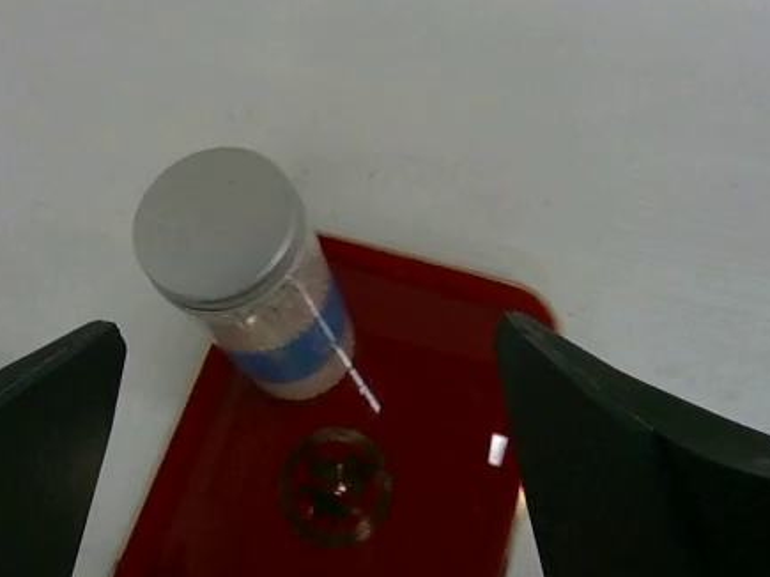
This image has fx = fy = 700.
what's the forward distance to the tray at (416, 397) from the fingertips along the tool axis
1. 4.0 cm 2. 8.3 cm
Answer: 2. 8.3 cm
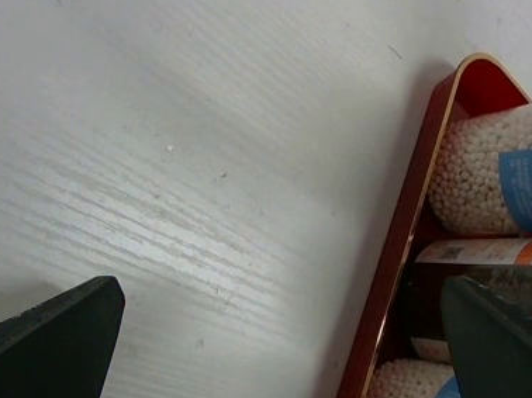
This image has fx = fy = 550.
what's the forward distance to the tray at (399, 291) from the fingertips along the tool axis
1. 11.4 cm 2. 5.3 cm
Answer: 2. 5.3 cm
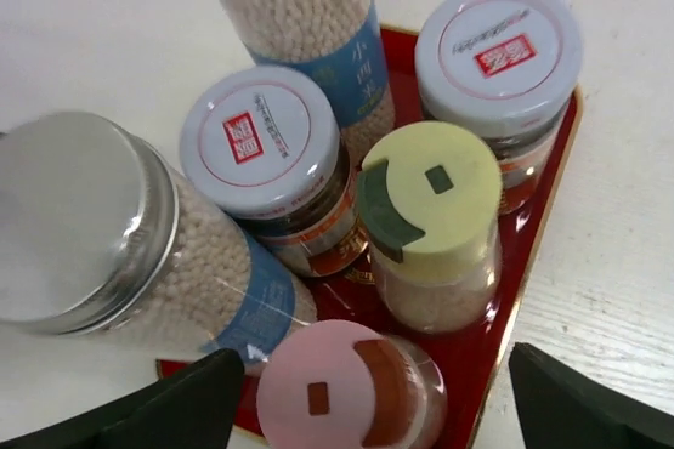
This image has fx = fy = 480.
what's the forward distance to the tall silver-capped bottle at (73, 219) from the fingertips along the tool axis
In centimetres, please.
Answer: 0.7 cm
